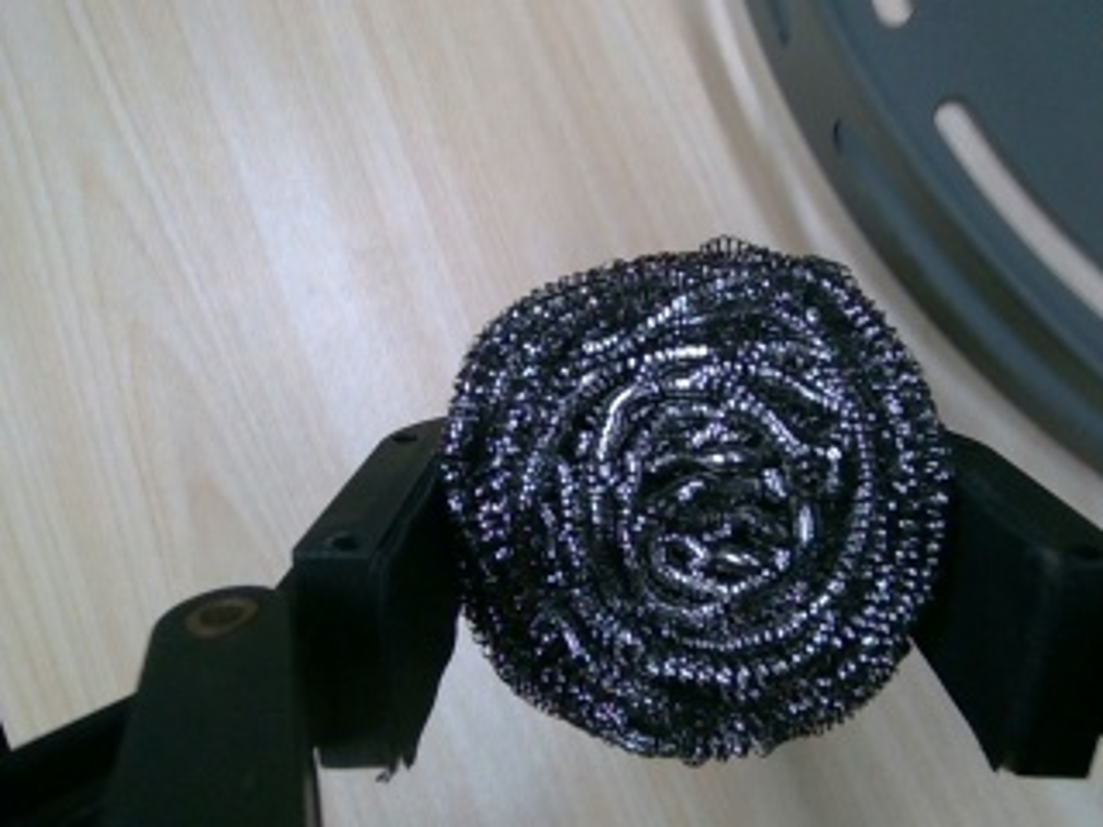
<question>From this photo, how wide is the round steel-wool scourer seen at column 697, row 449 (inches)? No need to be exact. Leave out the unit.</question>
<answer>2</answer>
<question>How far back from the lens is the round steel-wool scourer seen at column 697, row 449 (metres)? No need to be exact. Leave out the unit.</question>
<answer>0.07</answer>
